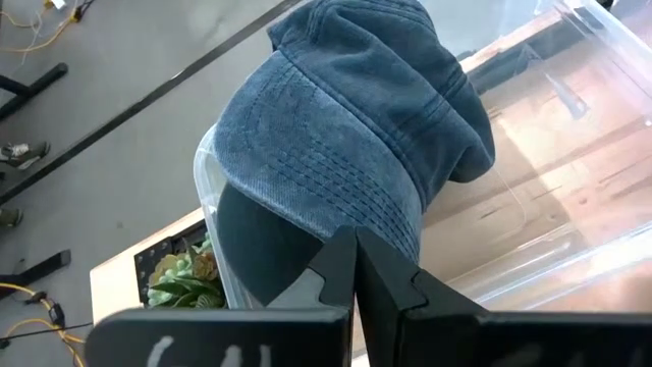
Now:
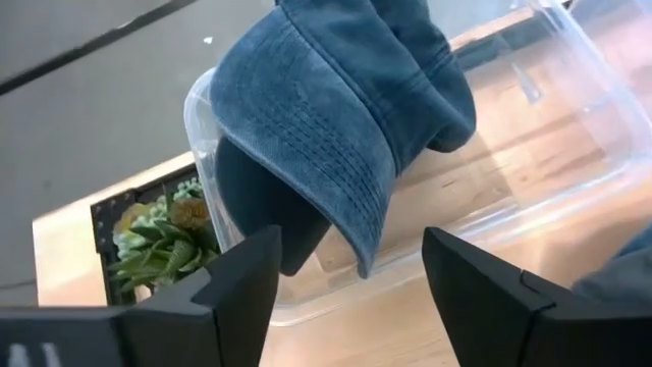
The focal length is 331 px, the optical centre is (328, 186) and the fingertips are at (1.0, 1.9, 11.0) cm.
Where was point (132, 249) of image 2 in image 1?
[159, 305]
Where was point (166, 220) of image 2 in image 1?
[191, 274]
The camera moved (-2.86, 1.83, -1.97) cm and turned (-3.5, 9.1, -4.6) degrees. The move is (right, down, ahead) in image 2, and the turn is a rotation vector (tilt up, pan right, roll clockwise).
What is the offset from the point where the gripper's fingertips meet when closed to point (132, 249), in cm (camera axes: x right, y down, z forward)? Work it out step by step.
In image 1: (159, 305)
Lens distortion: small
Without the rotation = (159, 305) rotated by (3.5, -9.1, 4.6) degrees = (81, 276)
Disparity in x = 81 - 132 = -51 px
Pixels from centre = 81 - 328 = -247 px
Depth = (focal length * move right - pixels from centre * move ahead) / disparity = (331 * (-2.86) - (-247) * (-1.97)) / (-51) = (-946.66 - 486.59) / (-51) = -1433.25 / (-51) = 28.1 cm
Right of the camera = (x - centre x) * depth / focal length = (132 - 328) * 28.1 / 331 = -16.6 cm
Down from the camera = (y - centre y) * depth / focal length = (249 - 186) * 28.1 / 331 = 5.3 cm
From the fingertips = (right, down, depth) - fingertips = (-16.6, 5.3, 28.1) - (1.0, 1.9, 11.0) = (-17.6, 3.4, 17.1) cm
Between the fingers? no
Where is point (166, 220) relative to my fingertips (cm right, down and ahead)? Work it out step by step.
In image 1: (191, 274)
Lens distortion: small
Without the rotation = (191, 274) rotated by (3.5, -9.1, 4.6) degrees = (120, 245)
Disparity in x = 120 - 166 = -46 px
Pixels from centre = 120 - 328 = -208 px
Depth = (focal length * move right - pixels from centre * move ahead) / disparity = (331 * (-2.86) - (-208) * (-1.97)) / (-46) = (-946.66 - 409.76) / (-46) = -1356.42 / (-46) = 29.5 cm
Right of the camera = (x - centre x) * depth / focal length = (166 - 328) * 29.5 / 331 = -14.4 cm
Down from the camera = (y - centre y) * depth / focal length = (220 - 186) * 29.5 / 331 = 3.0 cm
From the fingertips = (right, down, depth) - fingertips = (-14.4, 3.0, 29.5) - (1.0, 1.9, 11.0) = (-15.4, 1.1, 18.5) cm
Between the fingers? no
